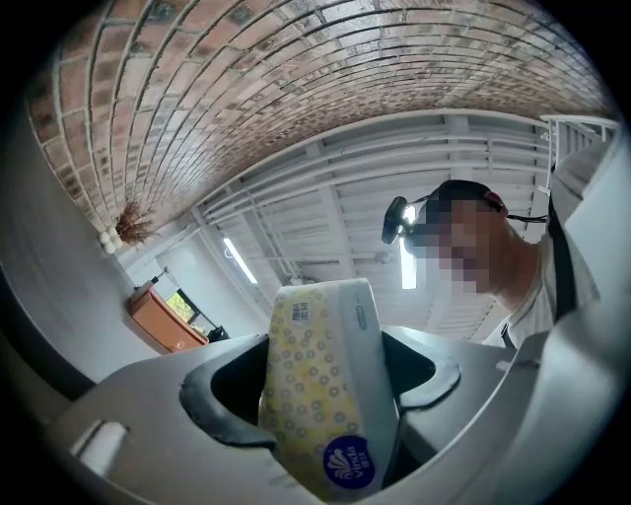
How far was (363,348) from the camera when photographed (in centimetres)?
7.5

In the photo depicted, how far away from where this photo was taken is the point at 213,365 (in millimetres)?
50

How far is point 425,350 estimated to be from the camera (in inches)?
2.13

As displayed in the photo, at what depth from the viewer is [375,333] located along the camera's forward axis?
80 mm

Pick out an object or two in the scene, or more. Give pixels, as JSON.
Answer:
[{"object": "pack", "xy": [326, 395]}]

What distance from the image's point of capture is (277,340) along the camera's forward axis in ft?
0.269

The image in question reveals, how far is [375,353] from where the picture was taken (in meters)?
0.074

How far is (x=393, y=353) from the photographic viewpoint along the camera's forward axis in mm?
70

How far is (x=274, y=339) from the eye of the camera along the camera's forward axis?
83 mm
